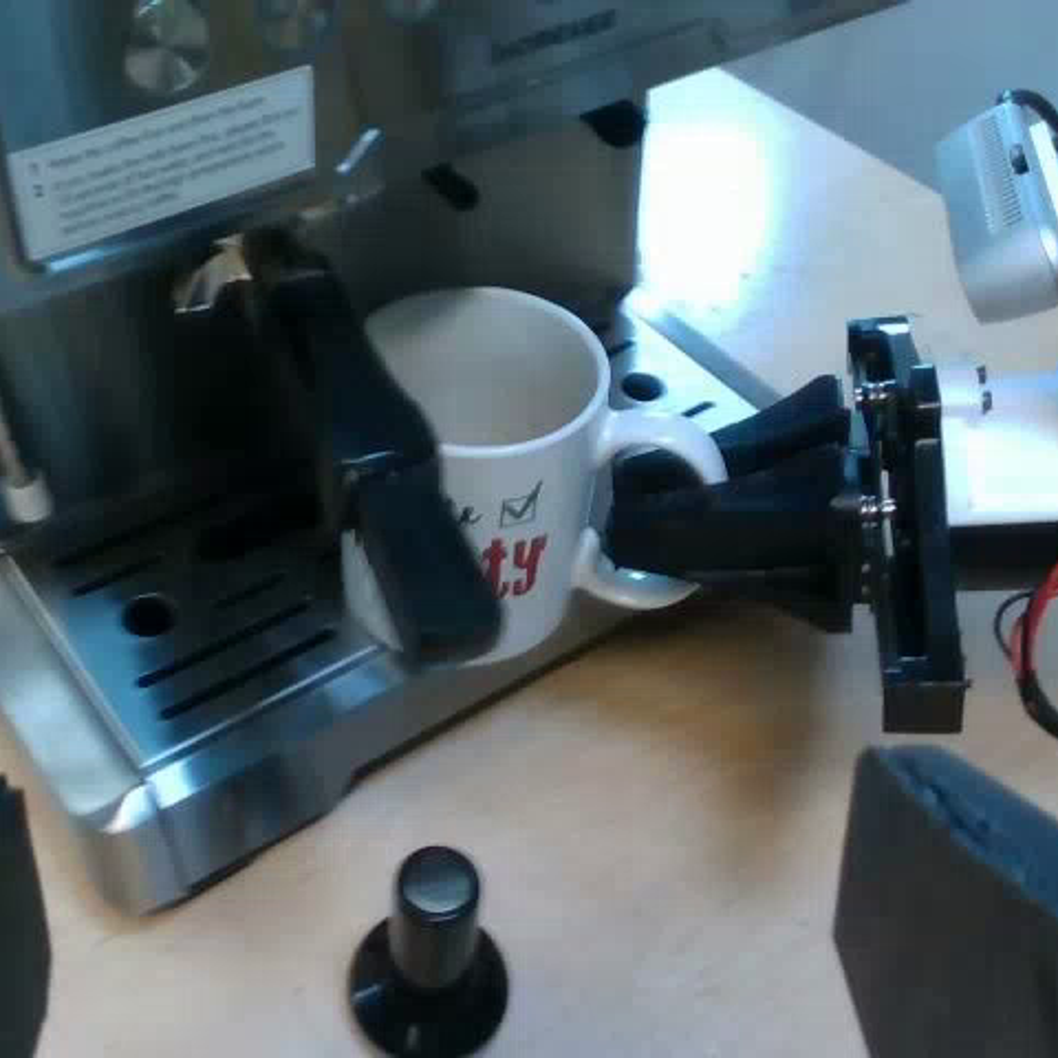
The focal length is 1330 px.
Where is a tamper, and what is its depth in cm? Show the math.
Position in the image: (430, 970)
Edge pixels: (358, 952), (499, 952)
Apparent span = 499 − 358 = 141 px
Actual span ≈ 4.4 cm
Distance = focal length × actual span / apparent span = 1330 × 4.4 / 141 = 41.5 cm
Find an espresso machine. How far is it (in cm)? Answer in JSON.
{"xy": [100, 243], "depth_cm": 28.2}
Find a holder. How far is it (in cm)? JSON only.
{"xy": [375, 497], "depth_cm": 29.0}
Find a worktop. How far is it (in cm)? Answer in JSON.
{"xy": [695, 816], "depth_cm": 46.5}
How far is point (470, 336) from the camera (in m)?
0.44
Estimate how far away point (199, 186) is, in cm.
28.9
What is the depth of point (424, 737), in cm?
48.4
